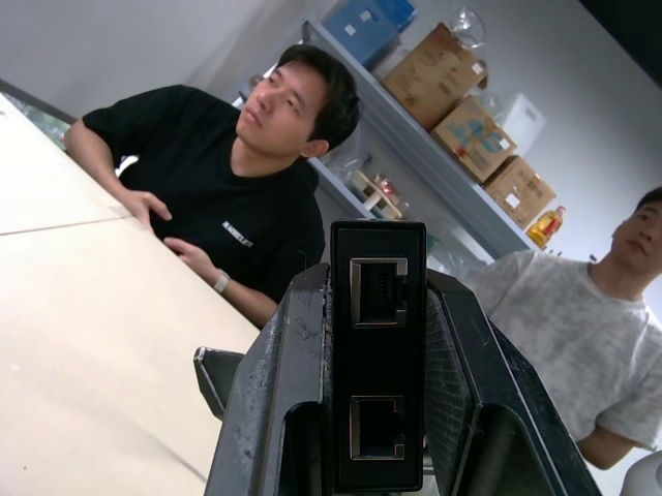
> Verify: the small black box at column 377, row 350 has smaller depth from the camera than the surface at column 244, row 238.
Yes
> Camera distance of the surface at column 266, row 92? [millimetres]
844 mm.
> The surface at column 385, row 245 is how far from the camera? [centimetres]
8.5 cm from the camera.
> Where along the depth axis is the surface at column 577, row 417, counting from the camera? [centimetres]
Looks like 97.7 cm.
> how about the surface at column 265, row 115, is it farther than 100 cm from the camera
No
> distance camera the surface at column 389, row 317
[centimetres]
I'd say 8.4 cm.
